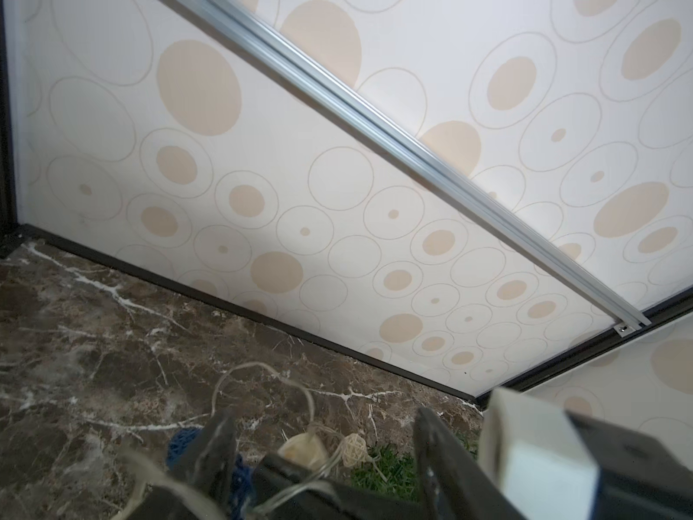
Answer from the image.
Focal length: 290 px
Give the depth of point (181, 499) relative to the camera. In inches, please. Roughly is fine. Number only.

2

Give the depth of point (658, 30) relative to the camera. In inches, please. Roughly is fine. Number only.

15

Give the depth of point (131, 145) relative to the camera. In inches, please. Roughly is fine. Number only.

16

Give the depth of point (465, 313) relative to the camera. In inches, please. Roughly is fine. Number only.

28

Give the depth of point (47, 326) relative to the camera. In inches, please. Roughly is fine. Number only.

14

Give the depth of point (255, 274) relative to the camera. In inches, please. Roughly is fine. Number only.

22

